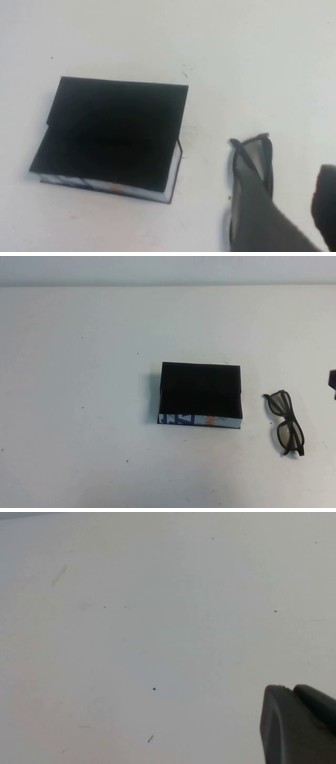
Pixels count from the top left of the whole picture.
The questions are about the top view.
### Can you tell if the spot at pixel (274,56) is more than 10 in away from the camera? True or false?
true

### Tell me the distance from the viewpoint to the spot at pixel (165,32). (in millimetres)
489 mm

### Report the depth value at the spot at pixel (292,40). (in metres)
0.433 m

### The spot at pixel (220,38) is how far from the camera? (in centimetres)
46.2 cm

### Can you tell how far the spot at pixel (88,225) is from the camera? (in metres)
0.368 m

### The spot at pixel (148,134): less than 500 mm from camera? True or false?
true

